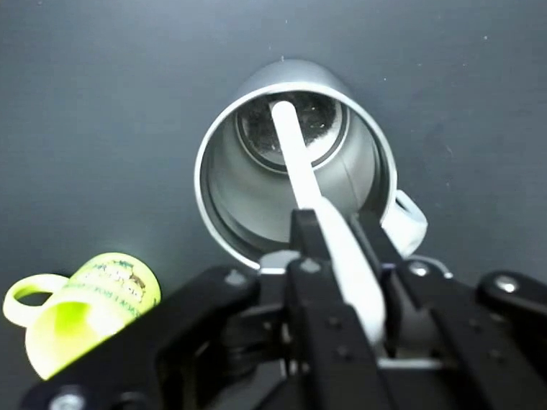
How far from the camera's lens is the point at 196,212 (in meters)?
0.471

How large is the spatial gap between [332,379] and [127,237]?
16.62 inches

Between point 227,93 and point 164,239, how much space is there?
145 mm

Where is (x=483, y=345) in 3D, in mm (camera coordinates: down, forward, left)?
(25, 96, -37)

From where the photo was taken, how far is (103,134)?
0.454 metres

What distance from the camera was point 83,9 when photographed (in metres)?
0.424

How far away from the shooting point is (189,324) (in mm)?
104

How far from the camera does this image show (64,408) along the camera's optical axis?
8.2 centimetres

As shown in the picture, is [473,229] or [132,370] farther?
[473,229]

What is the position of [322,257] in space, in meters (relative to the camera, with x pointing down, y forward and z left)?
(0.013, 0.137, -0.012)

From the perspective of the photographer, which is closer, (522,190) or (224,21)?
(224,21)

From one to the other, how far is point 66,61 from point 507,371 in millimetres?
435

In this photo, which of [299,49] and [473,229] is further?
[473,229]

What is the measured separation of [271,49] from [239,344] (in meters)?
0.347

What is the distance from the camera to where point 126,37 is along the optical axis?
16.91 inches

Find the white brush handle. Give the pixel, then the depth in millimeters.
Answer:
[329, 220], 165 millimeters

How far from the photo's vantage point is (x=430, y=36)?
42.4 centimetres

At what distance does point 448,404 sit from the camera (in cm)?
9.0
